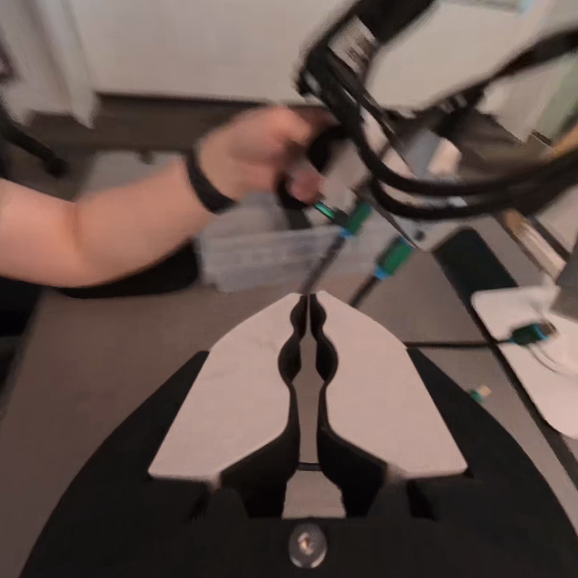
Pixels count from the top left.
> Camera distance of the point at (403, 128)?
Around 24.0 cm
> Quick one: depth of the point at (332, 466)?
Around 6.9 cm
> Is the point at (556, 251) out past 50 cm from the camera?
No
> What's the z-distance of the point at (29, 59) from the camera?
Around 217.1 cm
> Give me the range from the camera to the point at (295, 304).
Around 11.8 cm
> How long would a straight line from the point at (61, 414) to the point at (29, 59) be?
Around 266.2 cm
